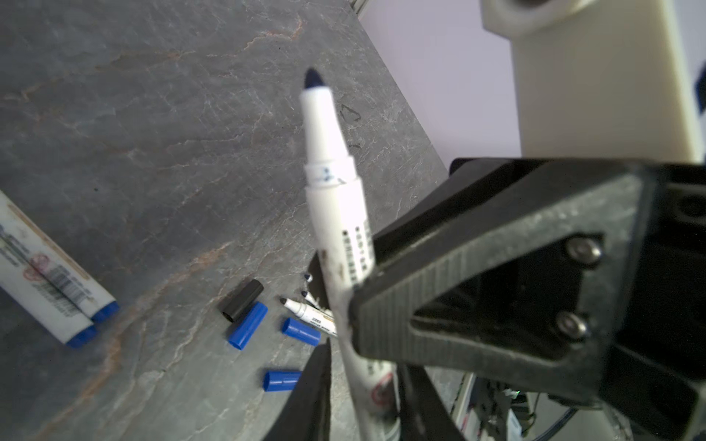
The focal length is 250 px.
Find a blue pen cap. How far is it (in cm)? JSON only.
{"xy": [239, 339], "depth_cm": 19.2}
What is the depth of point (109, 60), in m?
0.221
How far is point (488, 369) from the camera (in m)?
0.068
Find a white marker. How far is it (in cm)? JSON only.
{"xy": [334, 186], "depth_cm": 5.5}
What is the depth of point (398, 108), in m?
0.545
